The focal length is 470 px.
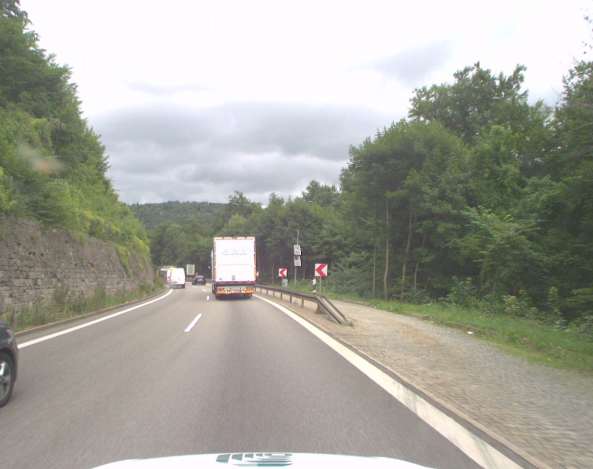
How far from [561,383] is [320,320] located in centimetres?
865

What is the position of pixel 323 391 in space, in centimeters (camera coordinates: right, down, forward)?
(33, 204, 604)

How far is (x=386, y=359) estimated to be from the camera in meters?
8.60

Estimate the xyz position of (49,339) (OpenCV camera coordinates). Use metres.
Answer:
(-6.39, 2.66, 11.24)

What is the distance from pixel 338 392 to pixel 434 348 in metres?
5.77

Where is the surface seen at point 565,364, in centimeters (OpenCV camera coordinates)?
(549, 267, 1007)

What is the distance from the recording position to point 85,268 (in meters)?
22.7

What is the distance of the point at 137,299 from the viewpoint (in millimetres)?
30352

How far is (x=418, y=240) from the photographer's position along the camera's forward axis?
1357 inches

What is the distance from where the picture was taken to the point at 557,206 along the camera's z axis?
25.8 meters

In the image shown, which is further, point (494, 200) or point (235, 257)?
point (494, 200)

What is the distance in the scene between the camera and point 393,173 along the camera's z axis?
36432 mm

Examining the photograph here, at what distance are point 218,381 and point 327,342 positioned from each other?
14.7 ft

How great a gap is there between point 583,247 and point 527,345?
623 inches

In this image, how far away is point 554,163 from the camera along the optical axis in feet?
110

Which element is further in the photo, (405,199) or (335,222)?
(335,222)

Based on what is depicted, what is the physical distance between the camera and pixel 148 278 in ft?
147

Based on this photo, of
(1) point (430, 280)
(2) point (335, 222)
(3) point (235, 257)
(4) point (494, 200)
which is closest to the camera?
(3) point (235, 257)

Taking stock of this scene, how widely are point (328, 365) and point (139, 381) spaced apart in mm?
3134

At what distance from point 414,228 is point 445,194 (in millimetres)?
3788

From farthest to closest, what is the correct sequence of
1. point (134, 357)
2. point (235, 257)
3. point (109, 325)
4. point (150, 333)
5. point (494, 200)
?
point (494, 200), point (235, 257), point (109, 325), point (150, 333), point (134, 357)

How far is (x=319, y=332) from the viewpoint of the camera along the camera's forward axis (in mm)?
12558

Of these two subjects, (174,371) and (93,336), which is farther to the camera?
(93,336)
